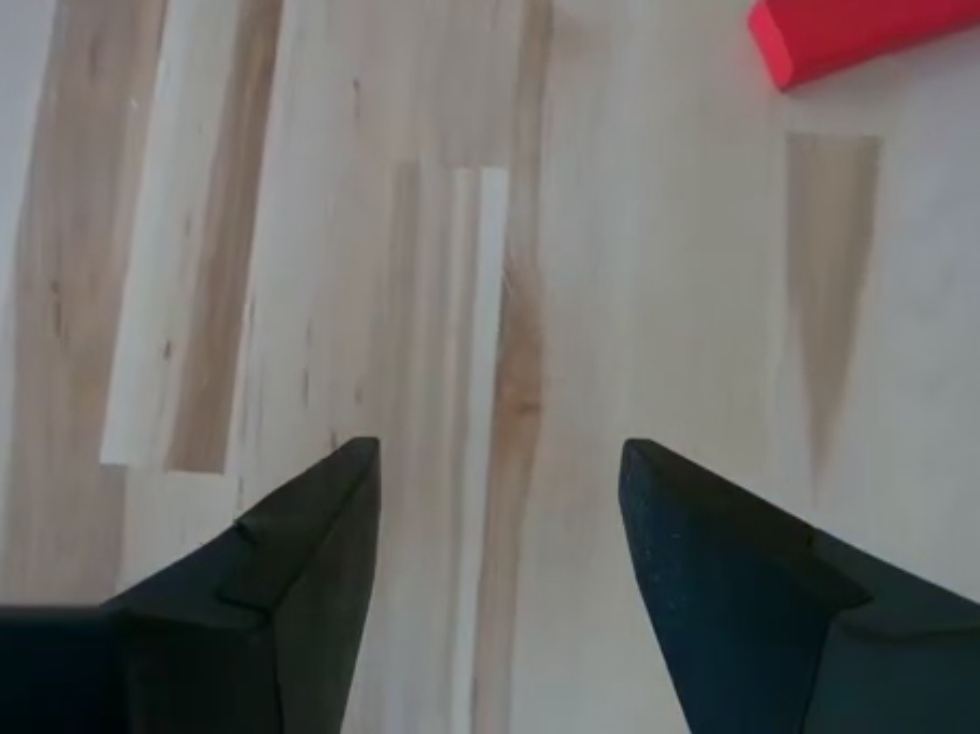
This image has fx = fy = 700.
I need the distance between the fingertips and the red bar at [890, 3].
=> 22.2cm
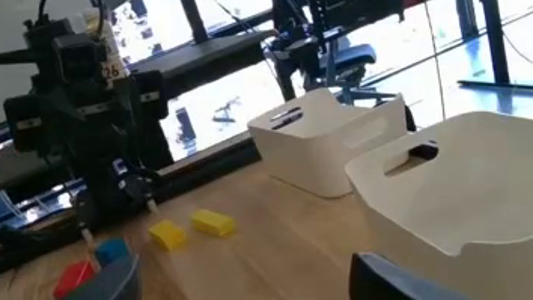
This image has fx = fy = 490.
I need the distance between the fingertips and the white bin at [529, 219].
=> 38.8cm
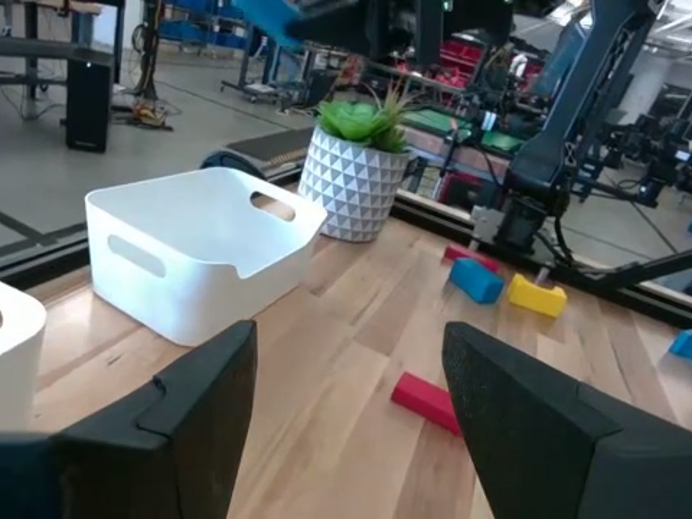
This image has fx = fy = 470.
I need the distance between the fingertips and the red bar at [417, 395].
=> 27.1cm
